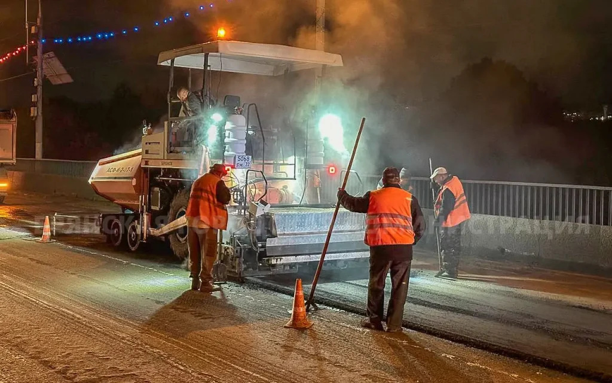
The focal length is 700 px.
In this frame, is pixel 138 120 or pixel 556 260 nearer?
pixel 556 260

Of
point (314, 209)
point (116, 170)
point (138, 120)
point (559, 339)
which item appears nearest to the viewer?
point (559, 339)

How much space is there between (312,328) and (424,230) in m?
1.48

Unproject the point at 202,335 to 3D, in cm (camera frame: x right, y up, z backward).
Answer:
(-94, -130, -634)

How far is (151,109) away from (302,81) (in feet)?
106

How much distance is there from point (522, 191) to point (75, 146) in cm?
3867

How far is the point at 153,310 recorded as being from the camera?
24.1ft

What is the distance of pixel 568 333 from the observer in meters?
6.66

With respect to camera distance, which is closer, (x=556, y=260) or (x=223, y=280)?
(x=223, y=280)

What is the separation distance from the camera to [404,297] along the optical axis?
6660mm

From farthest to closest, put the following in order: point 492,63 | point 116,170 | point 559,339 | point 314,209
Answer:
point 492,63 → point 116,170 → point 314,209 → point 559,339

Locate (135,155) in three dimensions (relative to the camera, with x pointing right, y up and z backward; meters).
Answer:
(-2.94, 0.62, -12.08)

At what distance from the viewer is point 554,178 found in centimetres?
1784

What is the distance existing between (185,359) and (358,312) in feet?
7.66

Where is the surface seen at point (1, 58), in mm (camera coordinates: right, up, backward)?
(-13043, 5696, -29938)

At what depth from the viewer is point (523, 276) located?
10398mm

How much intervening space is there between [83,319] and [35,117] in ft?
79.3

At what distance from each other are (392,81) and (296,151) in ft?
13.6

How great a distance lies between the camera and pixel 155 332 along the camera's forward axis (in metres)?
6.40

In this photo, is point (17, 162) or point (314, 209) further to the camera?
point (17, 162)

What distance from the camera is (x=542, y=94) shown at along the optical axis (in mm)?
20469

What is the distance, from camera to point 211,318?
703cm

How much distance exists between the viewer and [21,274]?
9.30 meters
